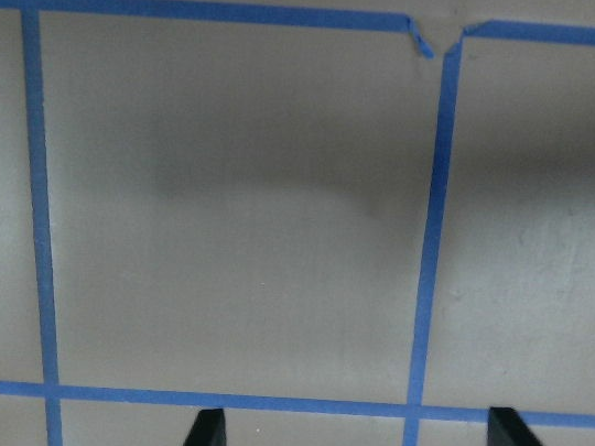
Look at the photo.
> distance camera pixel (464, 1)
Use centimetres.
28.2 cm.
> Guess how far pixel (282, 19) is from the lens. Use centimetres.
28.7 cm.
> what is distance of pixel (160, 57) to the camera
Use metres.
0.294 m.
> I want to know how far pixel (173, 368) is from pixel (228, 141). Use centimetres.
15.3 cm.
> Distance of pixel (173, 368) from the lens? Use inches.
13.2 in.
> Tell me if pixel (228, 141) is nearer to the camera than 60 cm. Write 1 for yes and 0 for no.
1
